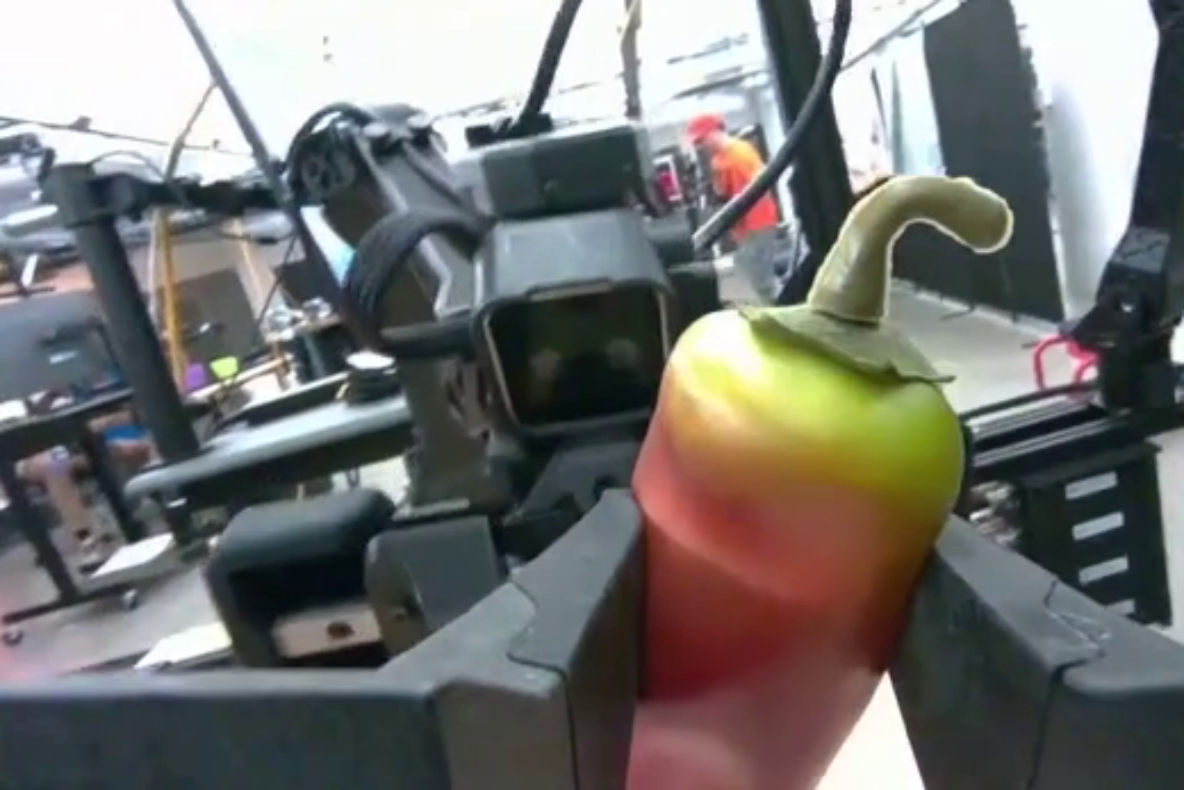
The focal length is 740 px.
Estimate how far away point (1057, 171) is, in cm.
376.9
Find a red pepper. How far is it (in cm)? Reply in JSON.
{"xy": [795, 483], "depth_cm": 8.4}
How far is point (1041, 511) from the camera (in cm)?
63.4
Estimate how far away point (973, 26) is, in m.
3.722
